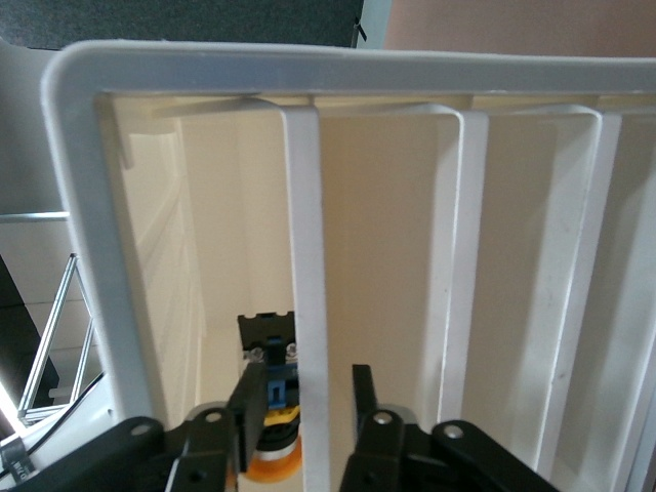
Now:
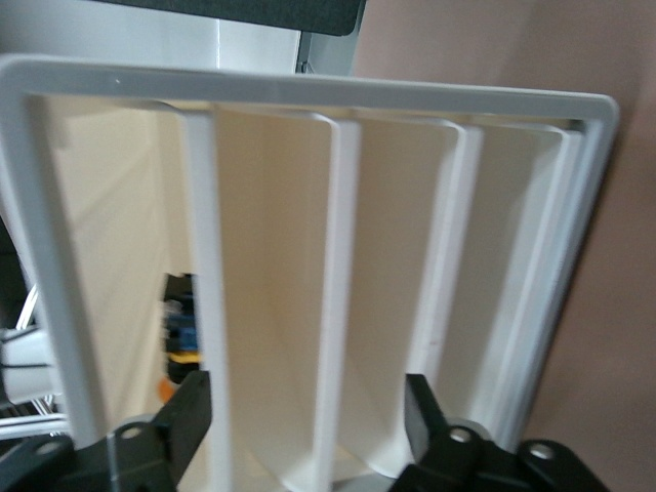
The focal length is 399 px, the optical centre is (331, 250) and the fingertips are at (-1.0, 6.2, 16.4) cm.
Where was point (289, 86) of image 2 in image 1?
[413, 68]
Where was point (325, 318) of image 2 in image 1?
[434, 358]
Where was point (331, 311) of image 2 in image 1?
[448, 346]
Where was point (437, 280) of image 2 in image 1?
[563, 300]
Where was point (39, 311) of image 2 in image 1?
[99, 354]
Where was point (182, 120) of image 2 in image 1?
[283, 118]
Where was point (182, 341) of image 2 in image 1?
[269, 398]
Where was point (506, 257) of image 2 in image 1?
[621, 270]
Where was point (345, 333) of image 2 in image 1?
[462, 372]
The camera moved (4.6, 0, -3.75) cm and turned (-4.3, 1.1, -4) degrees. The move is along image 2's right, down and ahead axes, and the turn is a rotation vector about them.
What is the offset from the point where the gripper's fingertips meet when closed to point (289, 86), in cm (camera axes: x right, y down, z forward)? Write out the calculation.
In image 1: (413, 68)
Lens distortion: small
Without the rotation = (413, 68) rotated by (4.3, -1.1, 4) degrees = (422, 38)
Disparity in x = 422 - 289 = 133 px
Pixels from centre = 422 - 331 = 91 px
Depth = (focal length × move right - pixels from centre × move ahead) / disparity = (399 × 4.6 - 91 × (-3.75)) / 133 = (1835.4 - (-341.25)) / 133 = 2176.65 / 133 = 16.4 cm
Right of the camera = (x - centre x) × depth / focal length = (289 - 331) × 16.4 / 399 = -1.7 cm
Down from the camera = (y - centre y) × depth / focal length = (86 - 250) × 16.4 / 399 = -6.7 cm
Offset = (right, down, depth) - fingertips = (-1.7, -6.7, 16.4) - (-1.0, 6.2, 16.4) = (-0.7, -12.9, 0.0) cm
Between the fingers? no
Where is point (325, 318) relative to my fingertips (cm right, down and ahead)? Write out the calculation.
In image 1: (434, 358)
Lens distortion: small
Without the rotation = (434, 358) rotated by (4.3, -1.1, 4) degrees = (418, 333)
Disparity in x = 418 - 325 = 93 px
Pixels from centre = 418 - 331 = 87 px
Depth = (focal length × move right - pixels from centre × move ahead) / disparity = (399 × 4.6 - 87 × (-3.75)) / 93 = (1835.4 - (-326.25)) / 93 = 2161.65 / 93 = 23.2 cm
Right of the camera = (x - centre x) × depth / focal length = (325 - 331) × 23.2 / 399 = -0.3 cm
Down from the camera = (y - centre y) × depth / focal length = (318 - 250) × 23.2 / 399 = 4.0 cm
Offset = (right, down, depth) - fingertips = (-0.3, 4.0, 23.2) - (-1.0, 6.2, 16.4) = (0.7, -2.2, 6.8) cm
Between the fingers? no
